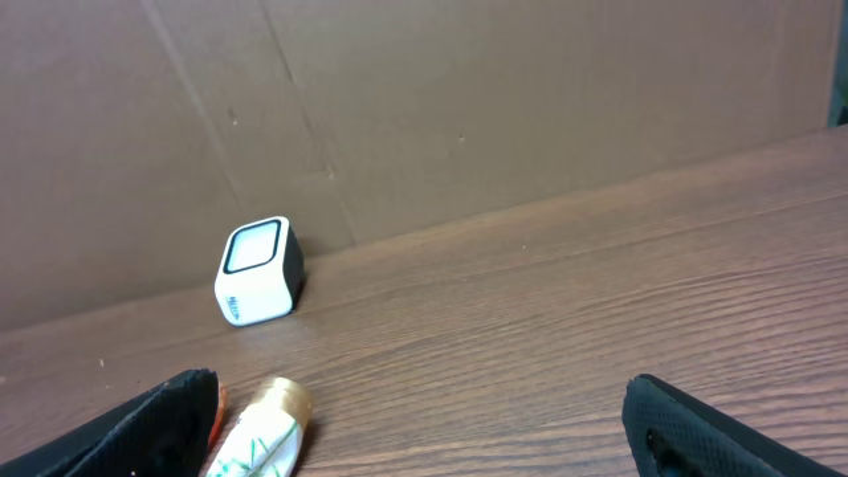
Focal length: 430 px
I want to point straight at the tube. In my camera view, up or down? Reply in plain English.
Down.

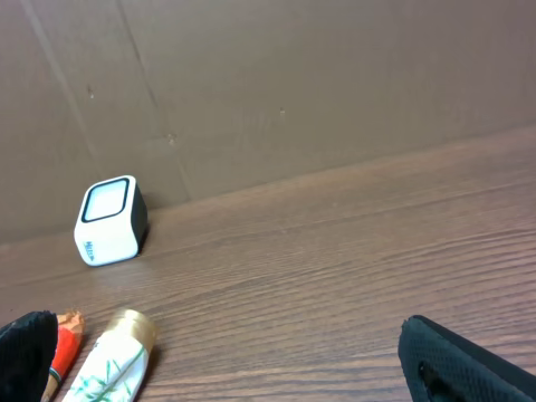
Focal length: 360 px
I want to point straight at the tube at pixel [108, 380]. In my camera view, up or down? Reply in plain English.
Down.

